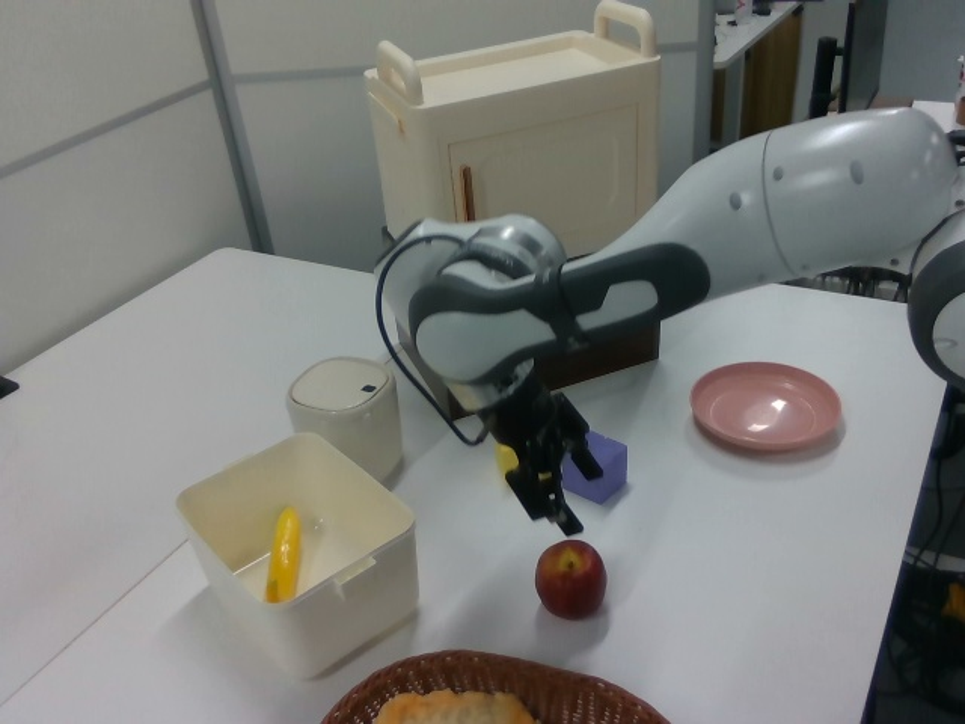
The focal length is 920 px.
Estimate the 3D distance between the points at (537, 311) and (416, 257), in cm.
17.6
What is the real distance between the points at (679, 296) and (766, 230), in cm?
7.6
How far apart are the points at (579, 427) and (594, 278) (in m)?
0.350
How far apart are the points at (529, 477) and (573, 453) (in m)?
0.127
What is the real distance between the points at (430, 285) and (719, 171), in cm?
24.7
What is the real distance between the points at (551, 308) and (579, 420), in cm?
32.2
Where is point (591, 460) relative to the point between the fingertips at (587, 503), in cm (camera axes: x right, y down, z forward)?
0.7, -4.3, 2.2
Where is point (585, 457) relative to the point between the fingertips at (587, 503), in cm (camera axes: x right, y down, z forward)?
0.1, -4.6, 2.3
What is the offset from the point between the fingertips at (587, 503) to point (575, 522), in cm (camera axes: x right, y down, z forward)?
-1.8, 1.2, -4.8
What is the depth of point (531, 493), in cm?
90.0
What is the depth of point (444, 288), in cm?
74.0
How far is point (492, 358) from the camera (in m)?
0.744
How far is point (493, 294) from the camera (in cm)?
72.4
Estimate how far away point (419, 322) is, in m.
0.753
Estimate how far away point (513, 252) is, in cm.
78.8
